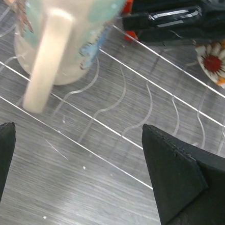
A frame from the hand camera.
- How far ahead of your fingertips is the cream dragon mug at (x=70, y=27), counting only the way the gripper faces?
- Roughly 5.1cm.
